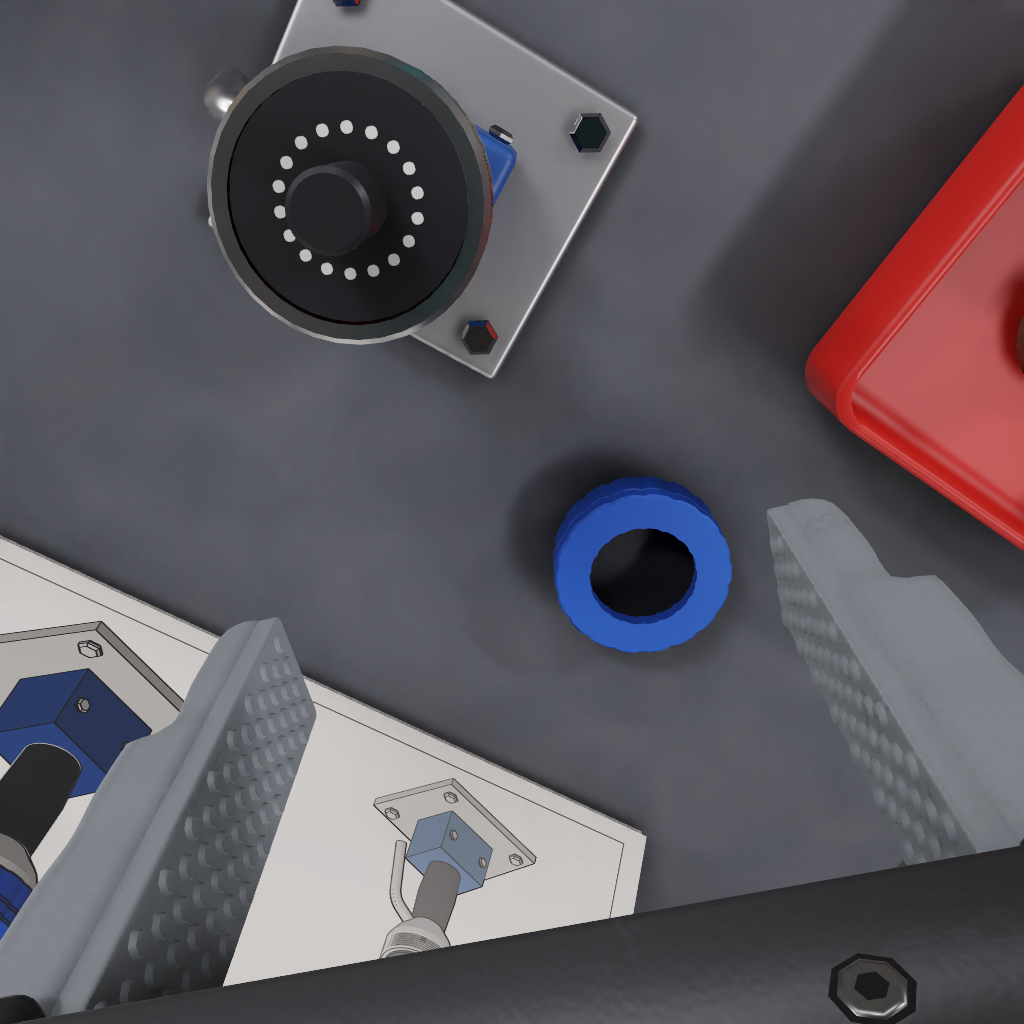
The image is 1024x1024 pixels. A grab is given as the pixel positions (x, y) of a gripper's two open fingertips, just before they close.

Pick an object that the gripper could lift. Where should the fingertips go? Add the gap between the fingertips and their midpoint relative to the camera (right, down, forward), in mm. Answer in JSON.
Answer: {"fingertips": [[525, 585], [754, 530]], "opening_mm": 82, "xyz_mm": [44, 16, 326]}

